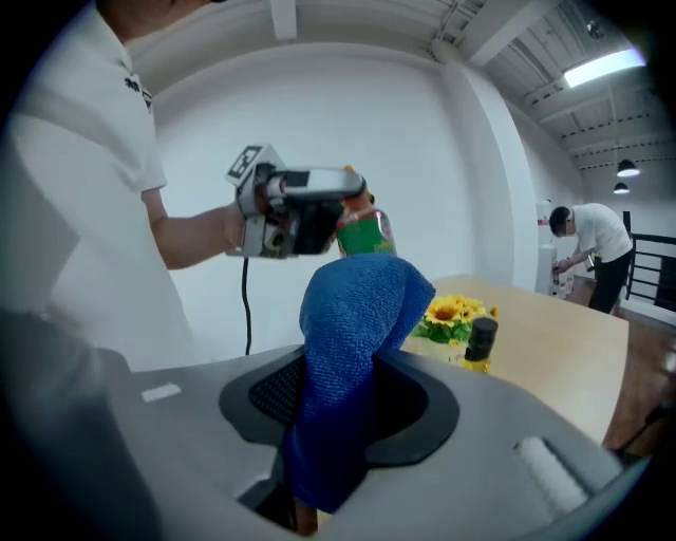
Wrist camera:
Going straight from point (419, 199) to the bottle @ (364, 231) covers 981 millimetres.
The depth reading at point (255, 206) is 163 millimetres.
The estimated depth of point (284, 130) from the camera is 742 millimetres.
